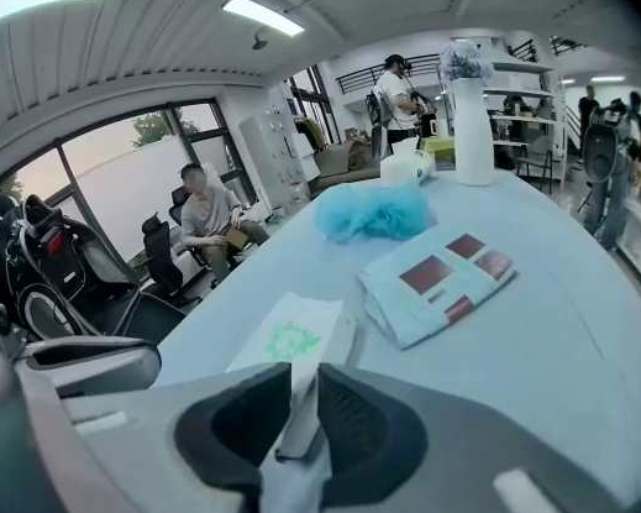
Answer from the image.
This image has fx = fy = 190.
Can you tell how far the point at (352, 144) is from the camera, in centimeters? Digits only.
419.5

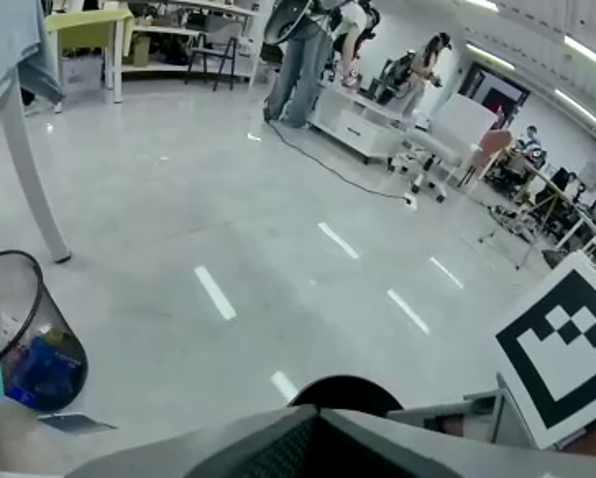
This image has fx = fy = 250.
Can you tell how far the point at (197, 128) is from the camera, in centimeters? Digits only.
164.8

